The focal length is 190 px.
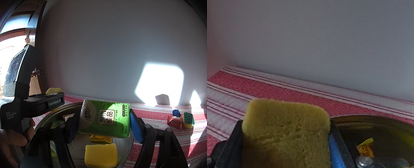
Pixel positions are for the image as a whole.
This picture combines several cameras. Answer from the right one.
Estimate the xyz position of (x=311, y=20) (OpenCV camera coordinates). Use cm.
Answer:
(0.3, -12.5, 35.5)

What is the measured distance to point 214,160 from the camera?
0.248 ft

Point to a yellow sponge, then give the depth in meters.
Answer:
(284,156), 0.100 meters

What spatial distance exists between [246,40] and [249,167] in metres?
0.39

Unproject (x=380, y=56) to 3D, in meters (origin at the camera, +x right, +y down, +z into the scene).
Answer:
(0.138, -0.052, 0.348)

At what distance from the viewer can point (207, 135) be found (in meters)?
0.27

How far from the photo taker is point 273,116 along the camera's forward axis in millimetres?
117

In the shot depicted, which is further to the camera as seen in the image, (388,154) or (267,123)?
(388,154)

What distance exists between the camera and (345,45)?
0.36 meters

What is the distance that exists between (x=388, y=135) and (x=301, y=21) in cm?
26.3

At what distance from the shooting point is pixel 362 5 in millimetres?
308

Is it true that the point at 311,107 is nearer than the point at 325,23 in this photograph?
Yes

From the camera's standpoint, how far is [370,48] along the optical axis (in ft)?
1.14

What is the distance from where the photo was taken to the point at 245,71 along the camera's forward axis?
0.45 metres

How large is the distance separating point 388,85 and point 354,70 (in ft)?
0.26

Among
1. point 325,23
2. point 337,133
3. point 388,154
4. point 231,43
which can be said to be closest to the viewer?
point 337,133

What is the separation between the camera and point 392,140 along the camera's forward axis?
0.23m

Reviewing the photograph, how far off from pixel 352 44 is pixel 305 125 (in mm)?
275
